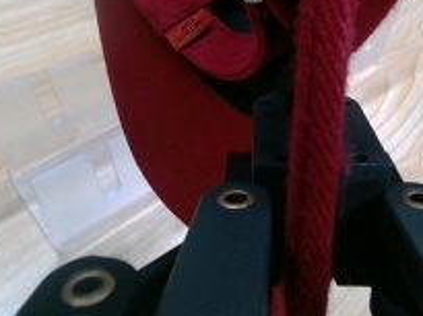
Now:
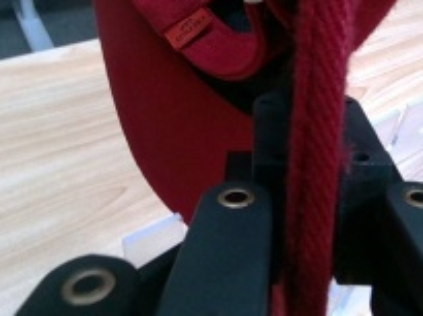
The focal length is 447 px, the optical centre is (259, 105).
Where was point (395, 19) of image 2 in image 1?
out of view
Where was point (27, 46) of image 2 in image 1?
out of view
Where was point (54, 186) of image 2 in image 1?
out of view
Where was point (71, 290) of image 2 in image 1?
on the gripper
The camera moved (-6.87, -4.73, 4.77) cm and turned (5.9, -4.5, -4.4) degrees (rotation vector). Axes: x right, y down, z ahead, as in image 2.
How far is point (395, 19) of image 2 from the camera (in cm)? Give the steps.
Match in image 1: out of view, so can't triangulate
Depth by eye ~ 52.8 cm
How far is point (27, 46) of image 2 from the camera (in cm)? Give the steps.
Match in image 1: out of view, so can't triangulate
Depth by eye ~ 145.4 cm
